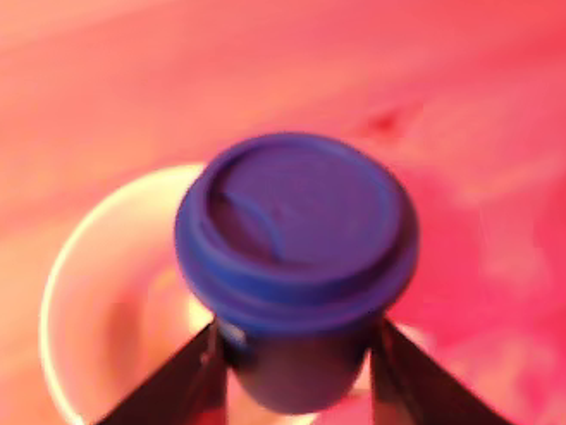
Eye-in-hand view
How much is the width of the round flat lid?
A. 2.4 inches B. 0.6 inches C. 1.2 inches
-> C.
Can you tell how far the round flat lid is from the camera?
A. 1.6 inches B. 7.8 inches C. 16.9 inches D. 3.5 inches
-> D.
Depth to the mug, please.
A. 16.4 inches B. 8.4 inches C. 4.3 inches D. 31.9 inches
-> B.
